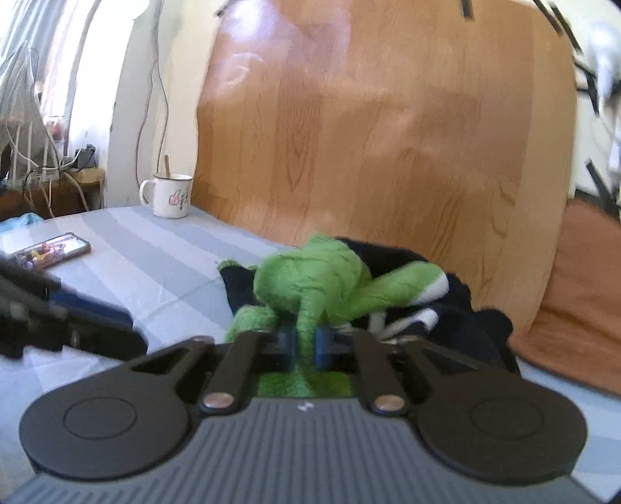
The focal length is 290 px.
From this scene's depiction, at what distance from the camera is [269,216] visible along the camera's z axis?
41.9 cm

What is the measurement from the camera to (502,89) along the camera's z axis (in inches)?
9.38

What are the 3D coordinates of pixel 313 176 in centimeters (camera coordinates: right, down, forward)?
(0.0, -11.0, 37.6)

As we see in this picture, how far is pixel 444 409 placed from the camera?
0.173ft

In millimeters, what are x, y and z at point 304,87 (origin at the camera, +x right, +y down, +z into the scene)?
(-11, -230, 342)

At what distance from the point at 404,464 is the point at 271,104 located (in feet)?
1.401

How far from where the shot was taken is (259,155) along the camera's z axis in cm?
40.4

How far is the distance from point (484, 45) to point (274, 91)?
29.3 cm

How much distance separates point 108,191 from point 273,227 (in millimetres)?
430

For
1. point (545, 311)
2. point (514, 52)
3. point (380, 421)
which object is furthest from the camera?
point (545, 311)

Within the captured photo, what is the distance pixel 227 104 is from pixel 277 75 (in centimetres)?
10.2

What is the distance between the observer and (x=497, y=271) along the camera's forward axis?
0.991 ft

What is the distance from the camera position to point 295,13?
1.016 ft

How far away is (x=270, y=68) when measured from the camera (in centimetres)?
35.4

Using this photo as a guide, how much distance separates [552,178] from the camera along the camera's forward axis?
24.0 centimetres

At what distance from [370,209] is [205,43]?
44.2 centimetres

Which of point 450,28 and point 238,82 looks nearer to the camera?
point 450,28

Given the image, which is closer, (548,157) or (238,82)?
(548,157)

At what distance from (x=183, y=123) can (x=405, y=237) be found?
45.3 centimetres

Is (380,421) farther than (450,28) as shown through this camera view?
No

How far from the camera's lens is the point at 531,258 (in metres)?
0.275

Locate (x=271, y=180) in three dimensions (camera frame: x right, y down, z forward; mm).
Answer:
(-60, -113, 405)

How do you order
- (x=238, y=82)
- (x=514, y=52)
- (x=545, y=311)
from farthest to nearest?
(x=238, y=82), (x=545, y=311), (x=514, y=52)
